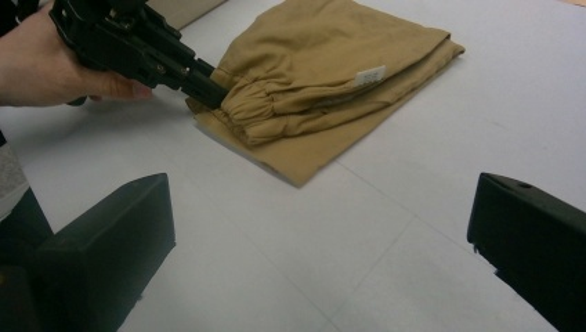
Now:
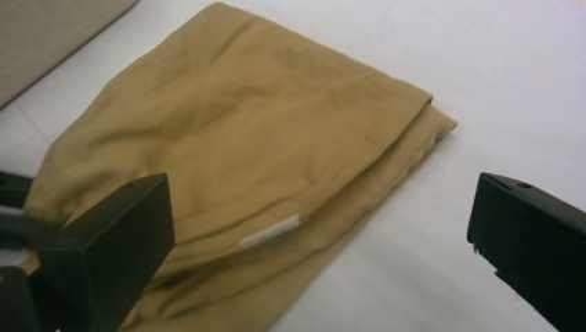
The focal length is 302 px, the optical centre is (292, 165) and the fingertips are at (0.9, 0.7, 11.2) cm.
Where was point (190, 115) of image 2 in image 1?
[306, 37]
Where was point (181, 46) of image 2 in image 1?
[297, 3]
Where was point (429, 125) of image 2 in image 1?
[448, 46]
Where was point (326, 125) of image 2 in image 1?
[387, 49]
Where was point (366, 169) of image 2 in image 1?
[414, 63]
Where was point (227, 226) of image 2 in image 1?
[340, 80]
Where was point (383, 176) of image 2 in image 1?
[423, 69]
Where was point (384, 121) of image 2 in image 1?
[422, 43]
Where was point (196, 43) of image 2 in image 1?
[306, 3]
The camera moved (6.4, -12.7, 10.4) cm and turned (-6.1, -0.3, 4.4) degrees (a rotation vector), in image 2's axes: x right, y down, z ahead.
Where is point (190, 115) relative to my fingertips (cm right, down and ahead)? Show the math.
In image 1: (306, 37)
Lens distortion: small
With the camera's turn undone = (306, 37) rotated by (6.1, 0.3, -4.4) degrees = (297, -4)
Disparity in y = -4 − 115 = -119 px
Pixels from centre = -4 − 165 = -169 px
Depth = (focal length × move down − pixels from centre × move ahead) ÷ disparity = (302 × (-12.7) − (-169) × 10.4) ÷ (-119) = (-3835.4 − (-1757.6)) ÷ (-119) = -2077.8 ÷ (-119) = 17.5 cm
Right of the camera = (x − centre x) × depth ÷ focal length = (190 − 292) × 17.5 ÷ 302 = -5.9 cm
Down from the camera = (y − centre y) × depth ÷ focal length = (115 − 165) × 17.5 ÷ 302 = -2.9 cm
Offset = (right, down, depth) − fingertips = (-5.9, -2.9, 17.5) − (0.9, 0.7, 11.2) = (-6.8, -3.6, 6.3) cm
Is that point where the fingertips would close? no
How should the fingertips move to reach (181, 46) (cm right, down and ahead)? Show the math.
In image 1: (297, 3)
Lens distortion: small
With the camera's turn undone = (297, 3) rotated by (6.1, 0.3, -4.4) degrees = (284, -41)
Disparity in x = 284 − 181 = 103 px
Pixels from centre = 284 − 292 = -8 px
Depth = (focal length × move right − pixels from centre × move ahead) ÷ disparity = (302 × 6.4 − (-8) × 10.4) ÷ 103 = (1932.8 − (-83.2)) ÷ 103 = 2016 ÷ 103 = 19.6 cm
Right of the camera = (x − centre x) × depth ÷ focal length = (181 − 292) × 19.6 ÷ 302 = -7.2 cm
Down from the camera = (y − centre y) × depth ÷ focal length = (46 − 165) × 19.6 ÷ 302 = -7.7 cm
Offset = (right, down, depth) − fingertips = (-7.2, -7.7, 19.6) − (0.9, 0.7, 11.2) = (-8.1, -8.4, 8.4) cm
Is that point where the fingertips would close? no
